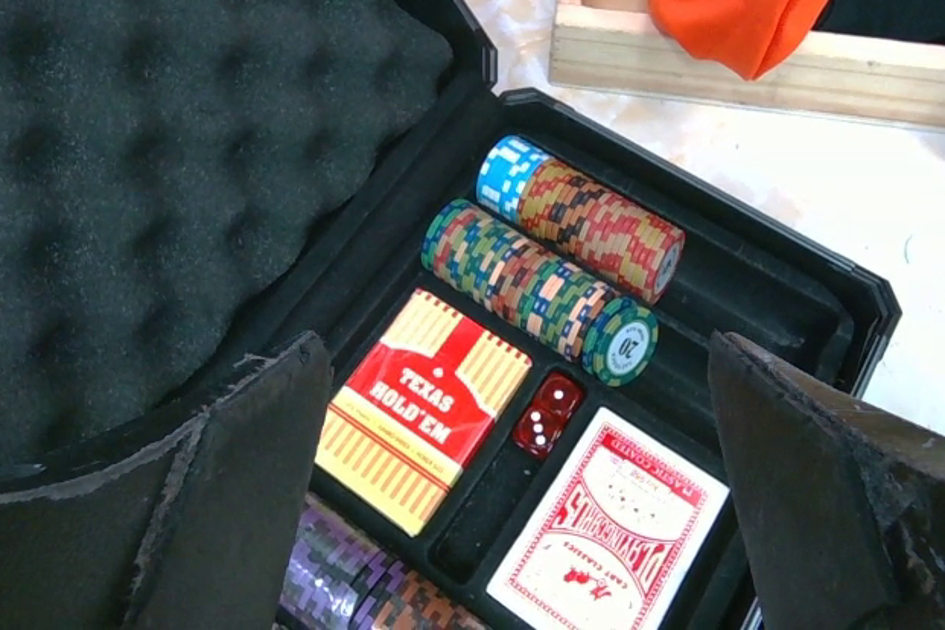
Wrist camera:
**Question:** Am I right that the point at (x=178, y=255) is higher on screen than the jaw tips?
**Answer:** yes

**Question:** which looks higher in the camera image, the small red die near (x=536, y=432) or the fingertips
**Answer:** the fingertips

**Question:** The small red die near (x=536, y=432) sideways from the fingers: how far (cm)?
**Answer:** right by 0.8

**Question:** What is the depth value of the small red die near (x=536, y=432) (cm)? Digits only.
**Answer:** 29.2

